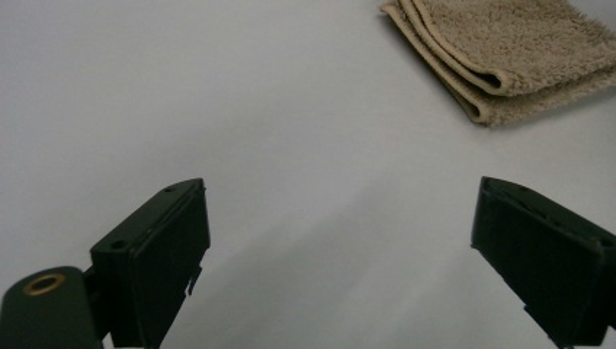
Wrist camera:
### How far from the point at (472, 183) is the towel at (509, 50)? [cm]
10.9

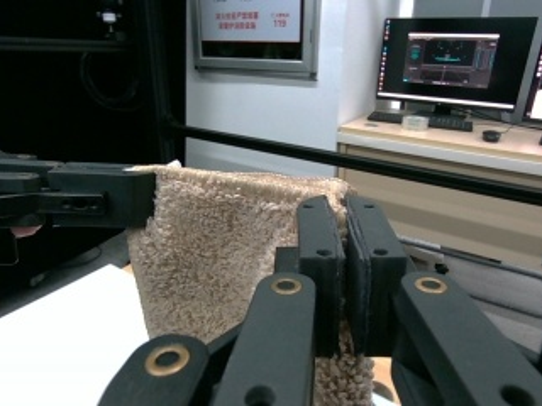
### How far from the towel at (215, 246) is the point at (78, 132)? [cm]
156.1

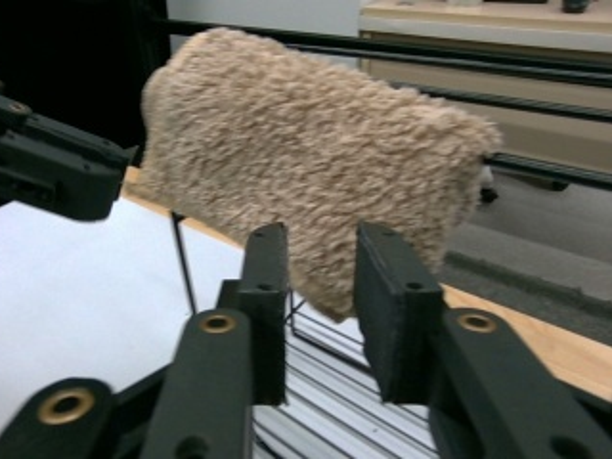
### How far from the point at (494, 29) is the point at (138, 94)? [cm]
124.6

